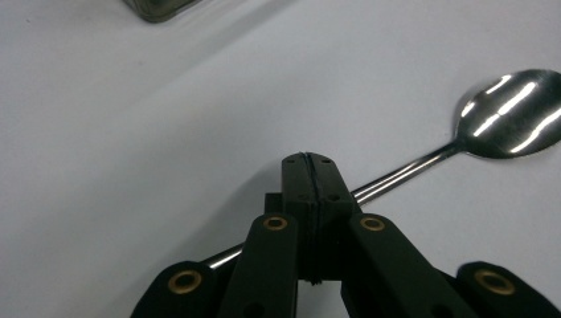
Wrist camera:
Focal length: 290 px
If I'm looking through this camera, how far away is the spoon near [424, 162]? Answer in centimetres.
12.6

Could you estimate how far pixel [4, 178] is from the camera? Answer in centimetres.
11.0

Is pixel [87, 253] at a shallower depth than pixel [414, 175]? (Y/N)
Y

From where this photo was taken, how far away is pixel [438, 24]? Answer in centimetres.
15.7

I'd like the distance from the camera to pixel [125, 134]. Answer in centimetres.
12.0

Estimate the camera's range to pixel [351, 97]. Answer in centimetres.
13.5

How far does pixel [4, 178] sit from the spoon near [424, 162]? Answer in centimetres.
17.0

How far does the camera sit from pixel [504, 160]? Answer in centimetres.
12.9

